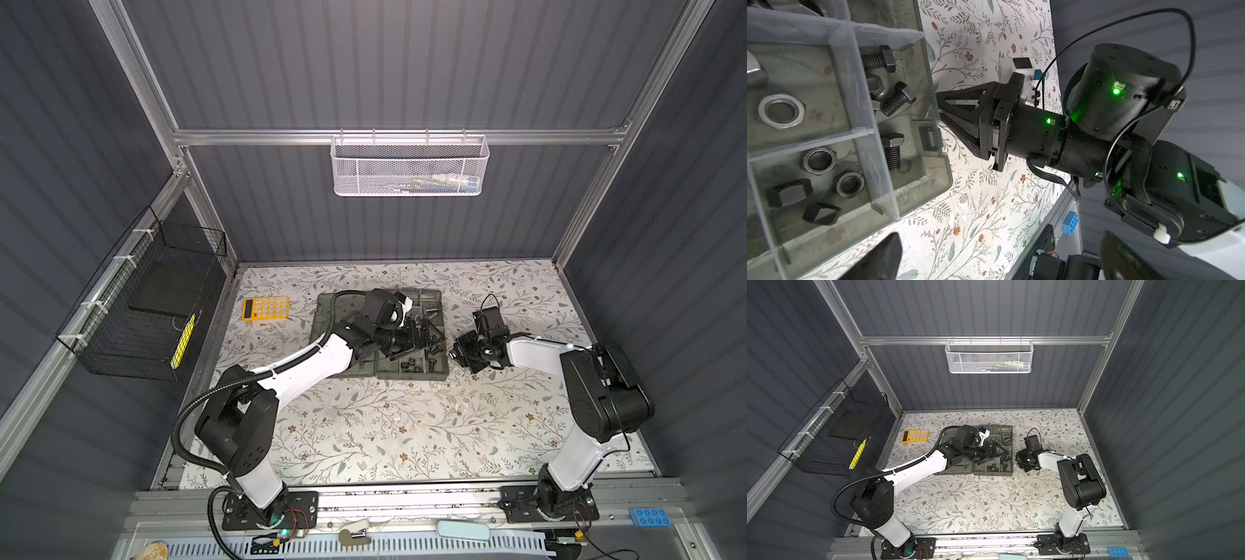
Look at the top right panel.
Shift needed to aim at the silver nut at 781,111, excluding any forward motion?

Left by 16 centimetres / up by 3 centimetres.

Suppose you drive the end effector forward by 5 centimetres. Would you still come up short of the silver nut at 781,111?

Yes.

